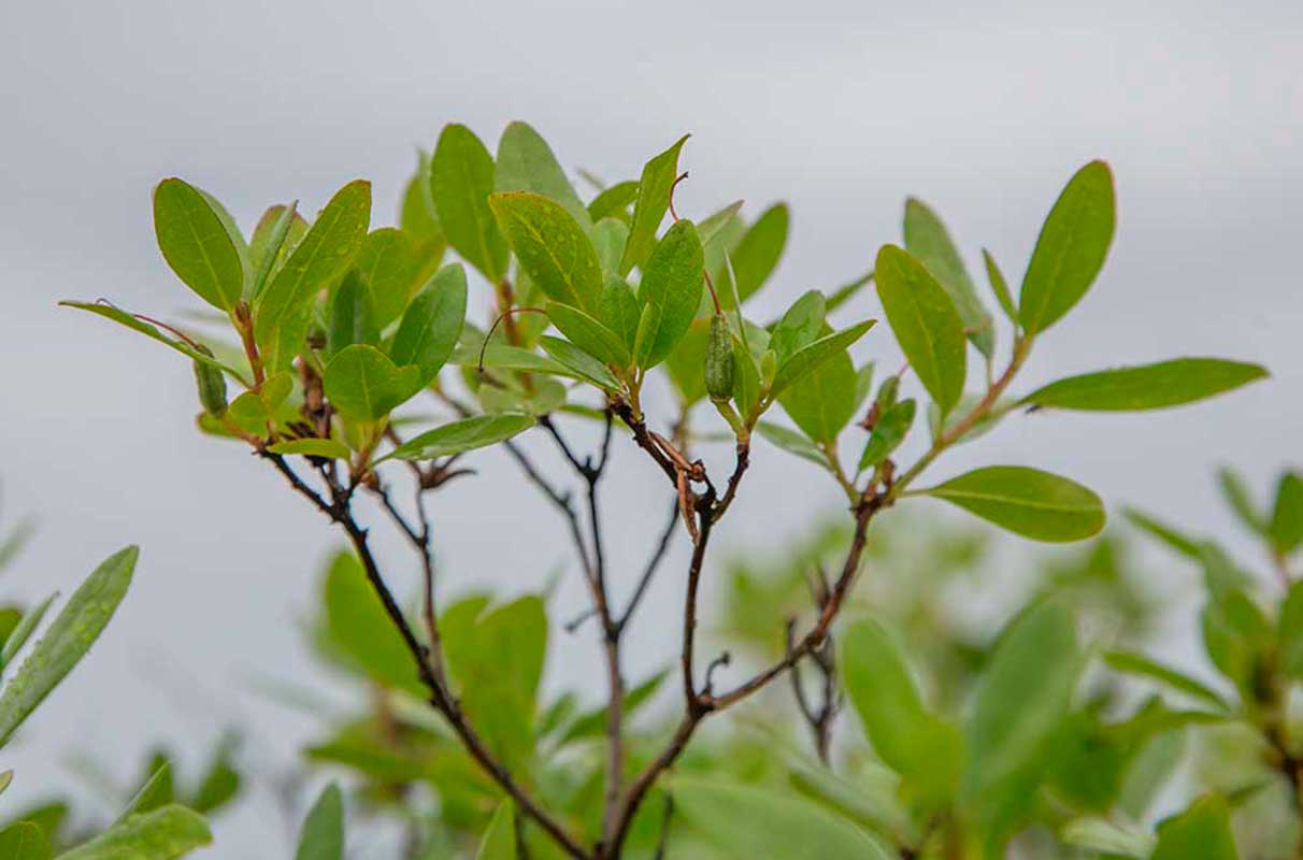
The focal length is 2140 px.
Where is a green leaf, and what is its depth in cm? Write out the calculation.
Position in the image: (1147, 385)
Edges: (1021, 400), (1264, 372)
Size in pixels = √((1264 - 1021)² + (400 - 372)²) = 245 px
Real size ≈ 4.0 cm
Distance from the camera = focal length · real size / size in pixels = 2140 · 4.0 / 245 = 34.9 cm
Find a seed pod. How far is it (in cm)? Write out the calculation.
Position in the image: (719, 360)
Edges: (719, 314), (719, 399)
Size in pixels = 399 - 314 = 85 px
Real size ≈ 1.2 cm
Distance from the camera = focal length · real size / size in pixels = 2140 · 1.2 / 85 = 30.2 cm
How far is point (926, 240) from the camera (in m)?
0.374
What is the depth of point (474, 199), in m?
0.358
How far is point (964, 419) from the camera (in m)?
0.363
